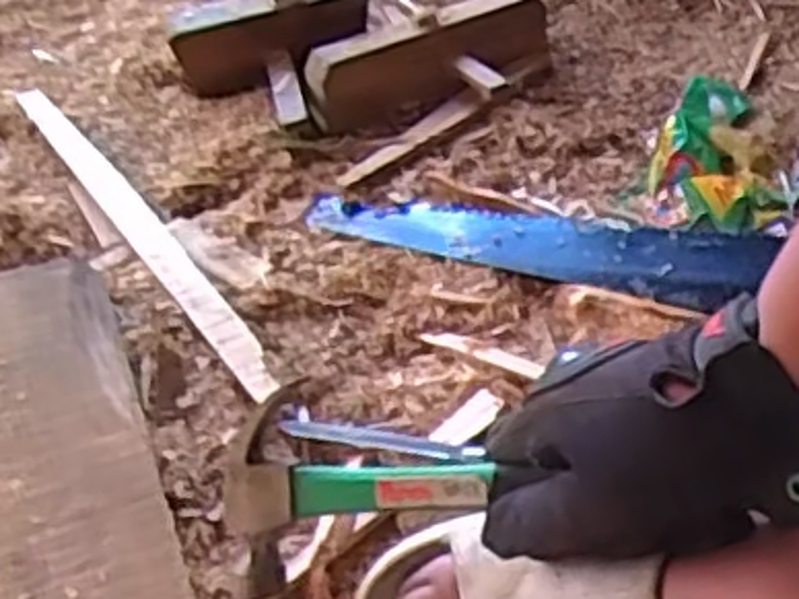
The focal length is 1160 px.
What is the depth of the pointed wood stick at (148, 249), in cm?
76.3
